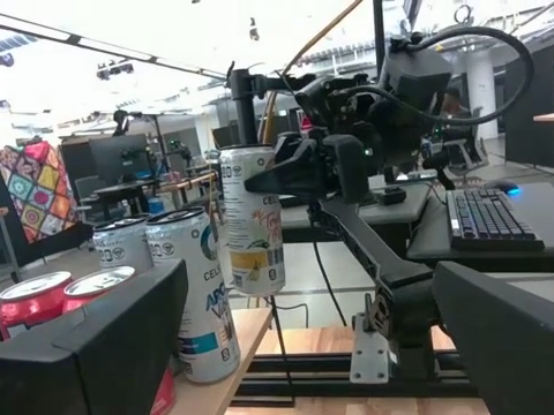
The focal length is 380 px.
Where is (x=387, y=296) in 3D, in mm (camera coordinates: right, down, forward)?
(134, 109, 452)

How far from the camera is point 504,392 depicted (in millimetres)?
78

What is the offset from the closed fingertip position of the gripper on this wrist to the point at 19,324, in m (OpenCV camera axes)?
(-0.214, 0.072, 0.183)

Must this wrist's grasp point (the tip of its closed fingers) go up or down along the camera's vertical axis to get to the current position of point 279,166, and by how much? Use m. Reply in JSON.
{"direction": "up", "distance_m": 0.059}

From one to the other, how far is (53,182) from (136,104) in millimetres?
1676

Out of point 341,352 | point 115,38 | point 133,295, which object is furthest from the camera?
point 115,38

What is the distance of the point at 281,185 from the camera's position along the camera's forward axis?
36.4 centimetres

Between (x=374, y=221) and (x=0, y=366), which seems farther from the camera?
(x=374, y=221)

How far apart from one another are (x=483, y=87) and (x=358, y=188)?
203.15 inches

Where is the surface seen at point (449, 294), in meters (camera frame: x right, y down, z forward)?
(0.046, 0.023, 0.098)

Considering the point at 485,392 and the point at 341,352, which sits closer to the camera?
the point at 485,392

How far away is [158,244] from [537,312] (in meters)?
0.29

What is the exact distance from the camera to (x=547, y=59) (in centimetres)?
417.8

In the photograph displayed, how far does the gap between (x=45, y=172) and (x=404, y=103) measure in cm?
604.0

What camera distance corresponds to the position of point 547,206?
89.4 centimetres

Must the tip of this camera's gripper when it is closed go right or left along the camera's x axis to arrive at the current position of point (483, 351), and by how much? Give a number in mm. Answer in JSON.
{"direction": "right", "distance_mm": 37}

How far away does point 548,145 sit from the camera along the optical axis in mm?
4428

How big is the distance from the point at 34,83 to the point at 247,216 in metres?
5.68

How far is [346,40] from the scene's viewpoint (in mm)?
4474

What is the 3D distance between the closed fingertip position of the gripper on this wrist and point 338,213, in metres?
0.52

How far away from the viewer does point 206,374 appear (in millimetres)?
334

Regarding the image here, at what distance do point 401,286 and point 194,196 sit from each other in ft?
15.39

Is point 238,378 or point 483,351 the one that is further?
point 238,378

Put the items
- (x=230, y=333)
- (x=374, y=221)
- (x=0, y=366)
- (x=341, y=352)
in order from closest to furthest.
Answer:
(x=0, y=366) < (x=230, y=333) < (x=341, y=352) < (x=374, y=221)

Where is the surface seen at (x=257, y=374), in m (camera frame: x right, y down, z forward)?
(-0.029, 0.252, 0.560)

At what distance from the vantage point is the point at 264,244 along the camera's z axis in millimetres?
377

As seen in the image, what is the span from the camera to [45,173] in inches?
209.37
